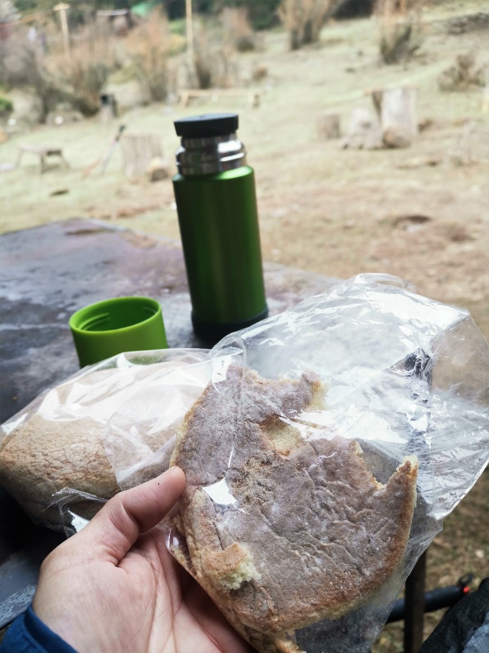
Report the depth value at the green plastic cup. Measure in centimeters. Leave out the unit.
78

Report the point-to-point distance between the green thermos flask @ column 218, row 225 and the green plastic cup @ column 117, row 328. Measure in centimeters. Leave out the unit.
14

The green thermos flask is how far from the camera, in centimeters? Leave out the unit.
76

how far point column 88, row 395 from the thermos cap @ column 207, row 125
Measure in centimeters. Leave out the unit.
27

